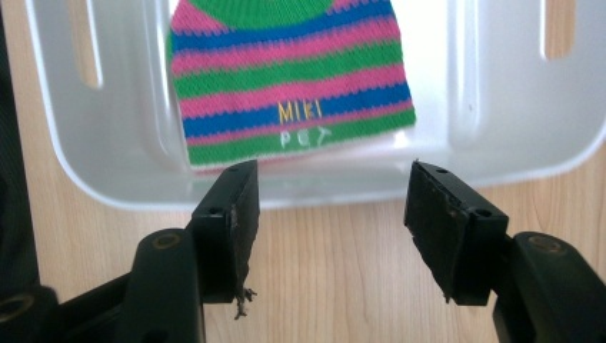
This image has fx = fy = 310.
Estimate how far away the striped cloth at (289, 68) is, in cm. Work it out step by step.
True size ≈ 15.7 cm
Endpoints: (175, 88), (401, 50)
Apparent size = sqrt((401 - 175)^2 + (88 - 50)^2) = 229 px
Distance from the camera = focal length * true size / apparent size = 310 * 15.7 / 229 = 21.3 cm
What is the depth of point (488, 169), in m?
0.175
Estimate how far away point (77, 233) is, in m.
0.237
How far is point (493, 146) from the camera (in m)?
0.224
